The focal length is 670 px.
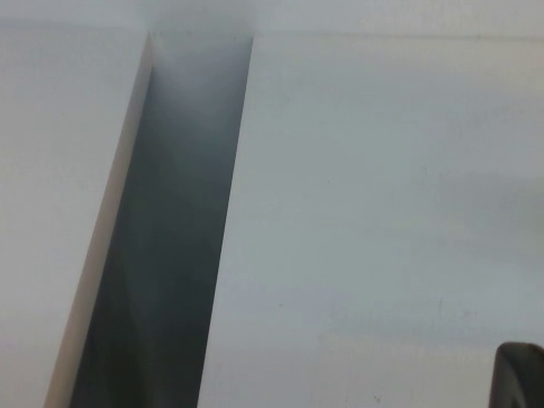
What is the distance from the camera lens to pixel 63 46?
56.6 centimetres

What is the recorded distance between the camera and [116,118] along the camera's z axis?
476 millimetres

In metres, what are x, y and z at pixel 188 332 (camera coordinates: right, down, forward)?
(-0.099, 0.151, 0.795)

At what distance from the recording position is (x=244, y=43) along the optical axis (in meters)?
0.601

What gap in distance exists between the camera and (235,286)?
1.123 feet

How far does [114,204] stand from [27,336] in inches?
4.58

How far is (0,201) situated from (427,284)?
0.251 meters

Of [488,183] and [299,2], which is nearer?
[488,183]

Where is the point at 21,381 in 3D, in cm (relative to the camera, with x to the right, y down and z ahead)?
(-11.0, 7.9, 30.1)

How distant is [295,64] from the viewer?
1.772 feet

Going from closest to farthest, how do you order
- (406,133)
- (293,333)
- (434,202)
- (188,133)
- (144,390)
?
(293,333), (434,202), (406,133), (188,133), (144,390)

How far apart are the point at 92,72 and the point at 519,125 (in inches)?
12.66

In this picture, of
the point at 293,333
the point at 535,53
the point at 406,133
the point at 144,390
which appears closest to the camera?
the point at 293,333

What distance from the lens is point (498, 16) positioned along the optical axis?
22.46 inches

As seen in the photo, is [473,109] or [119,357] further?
[119,357]

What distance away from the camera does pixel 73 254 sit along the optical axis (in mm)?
366

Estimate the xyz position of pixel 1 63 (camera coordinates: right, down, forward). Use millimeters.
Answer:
(-213, -111, 543)

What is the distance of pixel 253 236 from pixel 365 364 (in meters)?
0.103

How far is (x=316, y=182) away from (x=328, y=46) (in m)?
0.195

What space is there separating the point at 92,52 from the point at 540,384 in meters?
0.520

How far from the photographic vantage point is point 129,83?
0.516m

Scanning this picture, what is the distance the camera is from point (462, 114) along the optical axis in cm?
48.3
